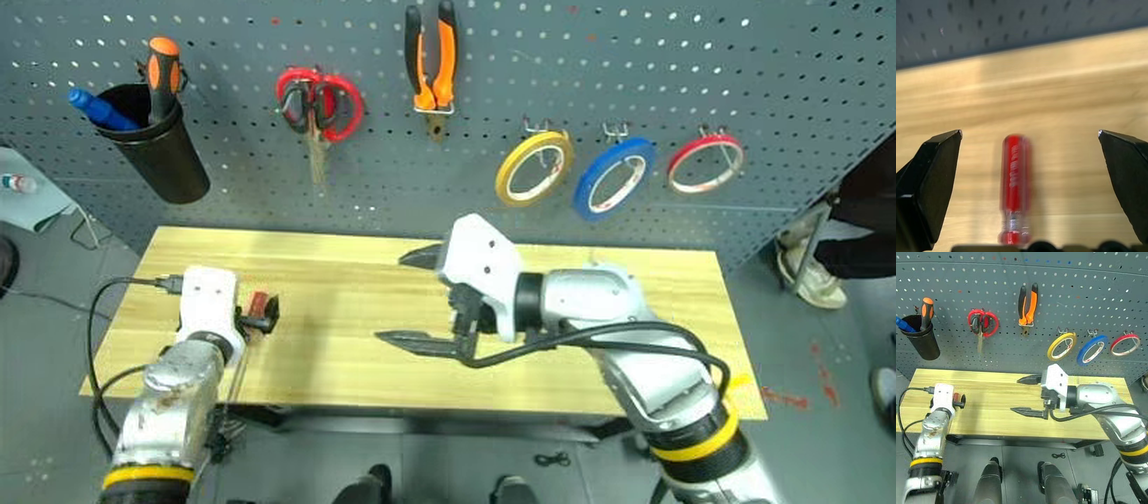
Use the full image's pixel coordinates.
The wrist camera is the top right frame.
Need to know the nearer one: the spot at x=940, y=51 or the red-handled screwdriver @ x=1015, y=186.
the red-handled screwdriver @ x=1015, y=186

what is distance of the spot at x=953, y=136 to the camera
A rough figure will do.
9 cm

Please compare the spot at x=1032, y=100 and the spot at x=998, y=58 and say which is nearer to the camera.
the spot at x=1032, y=100

Let me know the depth of the spot at x=976, y=30. A rough figure will do.
24 cm

What is the depth value of the spot at x=992, y=160? A rough figure will do.
18 cm

Distance of the spot at x=1064, y=9 from the lens? A rough figure will do.
22 cm

The spot at x=953, y=136 is how far from the spot at x=992, y=160? A rough figure will do.
9 cm

